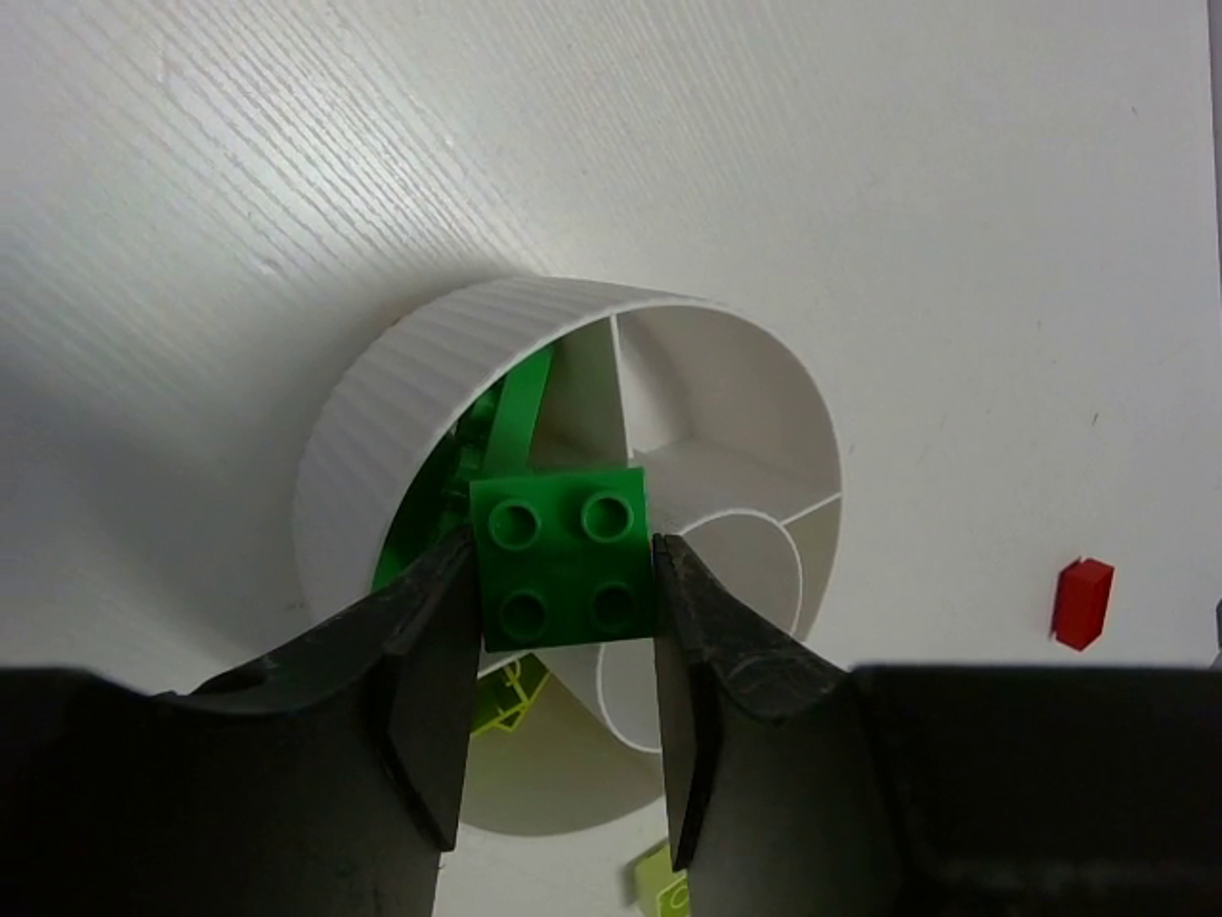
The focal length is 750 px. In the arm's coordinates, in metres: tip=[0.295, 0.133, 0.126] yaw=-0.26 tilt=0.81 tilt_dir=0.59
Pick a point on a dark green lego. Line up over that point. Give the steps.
Dark green lego: at (562, 539)
Going straight down, the gripper lands at: (569, 549)
Offset right in the image ≈ -0.011 m
Offset up in the image ≈ 0.010 m
Image right, in the arm's axes = (cos(yaw), sin(yaw)) = (cos(-0.26), sin(-0.26)) = (0.966, -0.257)
Image up, in the arm's axes = (-sin(yaw), cos(yaw)) = (0.257, 0.966)
Move = offset right × image right + offset up × image up = -0.011 × (0.966, -0.257) + 0.010 × (0.257, 0.966) = (-0.008, 0.012) m
New position = tip + move = (0.295, 0.133) + (-0.008, 0.012) = (0.287, 0.145) m
Distance to move = √((-0.008)² + 0.012²) = 0.014 m
Already lined up (within 0.02 m)? 0.014 < 0.02, so yes
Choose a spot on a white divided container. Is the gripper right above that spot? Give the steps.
White divided container: at (669, 383)
Going straight down, the gripper lands at: (569, 549)
Offset right in the image ≈ 0.086 m
Offset up in the image ≈ 0.011 m
Image right, in the arm's axes = (cos(yaw), sin(yaw)) = (cos(-0.26), sin(-0.26)) = (0.966, -0.257)
Image up, in the arm's axes = (-sin(yaw), cos(yaw)) = (0.257, 0.966)
Move = offset right × image right + offset up × image up = 0.086 × (0.966, -0.257) + 0.011 × (0.257, 0.966) = (0.086, -0.011) m
New position = tip + move = (0.295, 0.133) + (0.086, -0.011) = (0.381, 0.122) m
Distance to move = √(0.086² + (-0.011)²) = 0.087 m
Lined up (within 0.02 m)? 0.087 ≥ 0.02, so no
